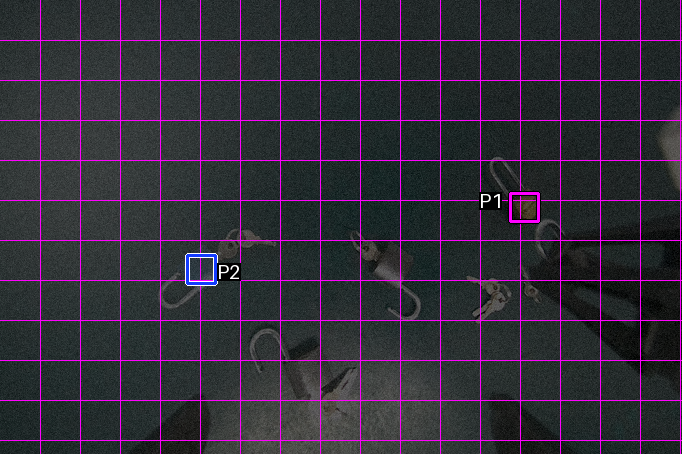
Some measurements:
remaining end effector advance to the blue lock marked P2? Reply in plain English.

4.9 in forward.

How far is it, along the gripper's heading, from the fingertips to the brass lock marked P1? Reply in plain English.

About 9.1 in along the axis.

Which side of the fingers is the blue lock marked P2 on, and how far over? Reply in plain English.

Just about 4.2 in left.

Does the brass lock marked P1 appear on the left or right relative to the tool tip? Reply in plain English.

Going by the photo, right.

